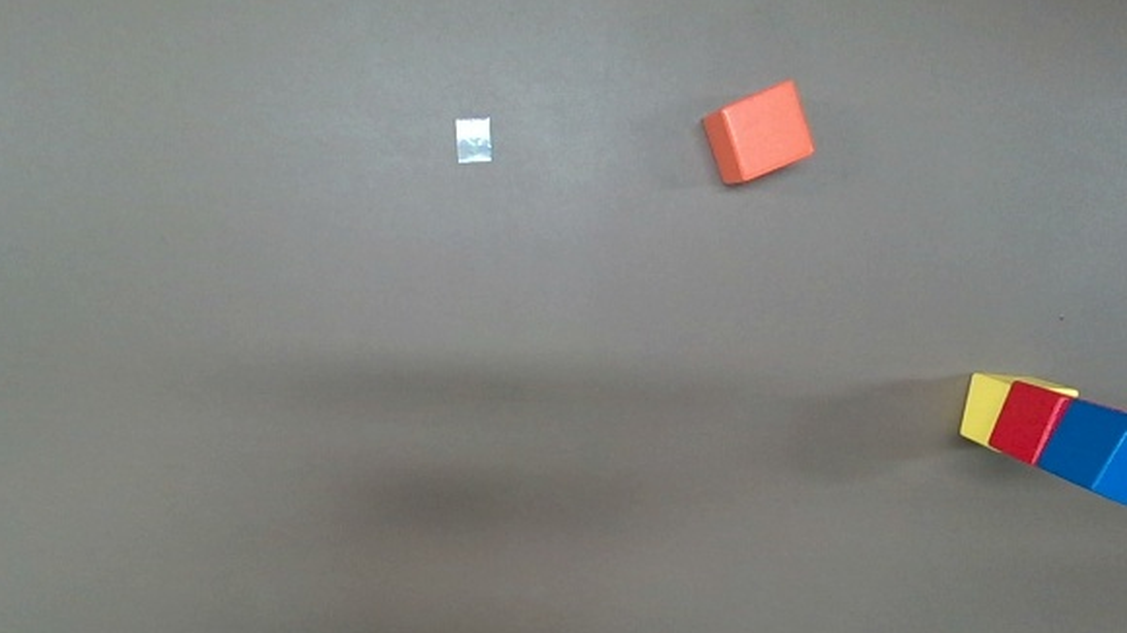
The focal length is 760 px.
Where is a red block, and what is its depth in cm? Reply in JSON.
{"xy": [1030, 418], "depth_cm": 49.7}
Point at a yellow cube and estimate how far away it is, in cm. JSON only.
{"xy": [986, 395], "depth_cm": 55.2}
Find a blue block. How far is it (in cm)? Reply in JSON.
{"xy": [1085, 453], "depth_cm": 45.7}
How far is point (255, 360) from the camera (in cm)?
56.2
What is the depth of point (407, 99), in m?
0.523
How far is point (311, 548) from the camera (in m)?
0.596
